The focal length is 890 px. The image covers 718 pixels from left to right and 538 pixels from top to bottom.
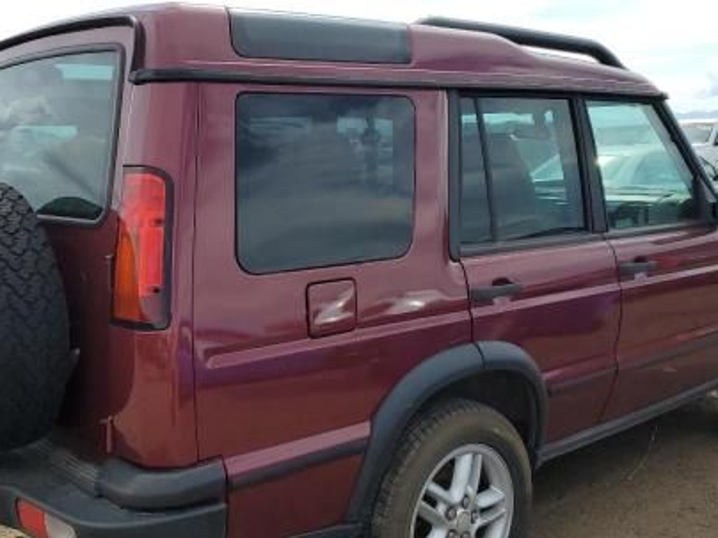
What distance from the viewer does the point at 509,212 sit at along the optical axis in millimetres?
3108

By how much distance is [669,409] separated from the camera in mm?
3965

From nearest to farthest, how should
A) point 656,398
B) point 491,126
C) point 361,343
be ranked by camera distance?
point 361,343
point 491,126
point 656,398

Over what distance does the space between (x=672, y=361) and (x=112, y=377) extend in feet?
8.18

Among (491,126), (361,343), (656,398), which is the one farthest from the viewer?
(656,398)

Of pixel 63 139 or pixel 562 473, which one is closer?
pixel 63 139

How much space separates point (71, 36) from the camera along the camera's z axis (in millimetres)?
2647

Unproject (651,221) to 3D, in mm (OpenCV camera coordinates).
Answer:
(1224, -201, 3754)

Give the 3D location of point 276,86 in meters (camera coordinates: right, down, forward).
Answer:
(-0.22, -0.50, 2.41)

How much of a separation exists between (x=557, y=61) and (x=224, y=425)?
76.8 inches

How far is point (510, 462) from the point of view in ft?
9.92

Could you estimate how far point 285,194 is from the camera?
95.2 inches

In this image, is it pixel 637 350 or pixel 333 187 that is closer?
pixel 333 187

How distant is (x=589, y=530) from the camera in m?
3.65

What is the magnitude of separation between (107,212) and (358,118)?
78cm

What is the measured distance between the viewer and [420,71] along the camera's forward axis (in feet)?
9.08

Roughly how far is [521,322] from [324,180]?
0.92 metres

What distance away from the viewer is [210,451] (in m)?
2.25

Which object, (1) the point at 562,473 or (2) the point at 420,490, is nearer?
(2) the point at 420,490

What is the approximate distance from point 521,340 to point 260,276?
1101mm

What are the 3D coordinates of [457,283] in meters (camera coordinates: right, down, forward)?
(0.31, 0.04, 2.80)

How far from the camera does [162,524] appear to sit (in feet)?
7.17

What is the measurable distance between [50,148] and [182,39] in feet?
2.17
